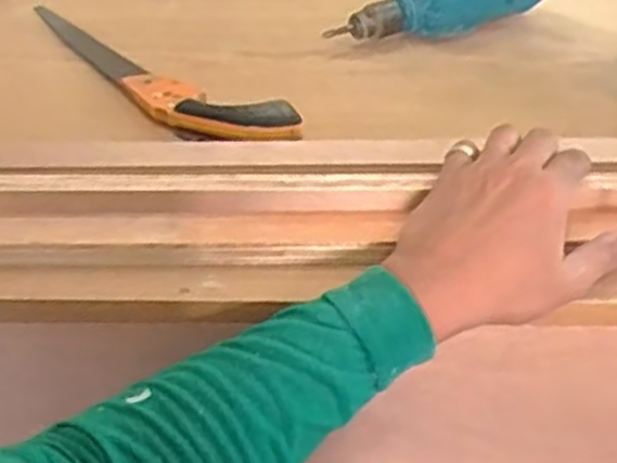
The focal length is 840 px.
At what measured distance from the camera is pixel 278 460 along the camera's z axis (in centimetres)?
44.7

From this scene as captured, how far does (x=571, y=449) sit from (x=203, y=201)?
0.307 metres

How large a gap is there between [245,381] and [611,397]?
0.258 meters

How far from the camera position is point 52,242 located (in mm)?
537

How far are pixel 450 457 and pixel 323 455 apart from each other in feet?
0.297

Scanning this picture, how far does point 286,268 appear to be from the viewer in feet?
1.740

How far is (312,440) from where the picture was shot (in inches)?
18.37

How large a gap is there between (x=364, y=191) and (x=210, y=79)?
0.278 metres

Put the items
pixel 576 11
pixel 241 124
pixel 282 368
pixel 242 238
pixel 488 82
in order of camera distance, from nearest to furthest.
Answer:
pixel 282 368
pixel 242 238
pixel 241 124
pixel 488 82
pixel 576 11

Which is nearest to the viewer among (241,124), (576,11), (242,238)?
(242,238)

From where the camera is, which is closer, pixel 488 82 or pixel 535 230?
pixel 535 230

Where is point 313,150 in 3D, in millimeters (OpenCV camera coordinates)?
(4, -59, 619)

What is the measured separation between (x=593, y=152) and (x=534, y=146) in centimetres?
12.3

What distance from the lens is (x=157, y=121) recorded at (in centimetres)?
67.5

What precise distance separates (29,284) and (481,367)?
29.2cm

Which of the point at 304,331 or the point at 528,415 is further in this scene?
the point at 528,415

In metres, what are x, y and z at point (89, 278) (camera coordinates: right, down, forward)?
(-0.138, 0.030, 0.532)

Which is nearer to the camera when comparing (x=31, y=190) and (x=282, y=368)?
(x=282, y=368)

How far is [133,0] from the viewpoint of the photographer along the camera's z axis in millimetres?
923

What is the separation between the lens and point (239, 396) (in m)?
0.448

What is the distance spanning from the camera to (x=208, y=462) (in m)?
0.433

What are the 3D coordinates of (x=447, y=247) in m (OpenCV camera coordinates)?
(0.079, 0.009, 0.479)

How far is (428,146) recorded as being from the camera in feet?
2.034
